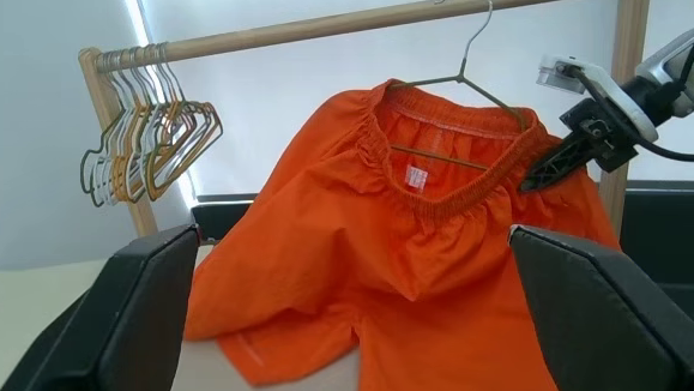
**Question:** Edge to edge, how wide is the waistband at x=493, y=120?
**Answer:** 14.8cm

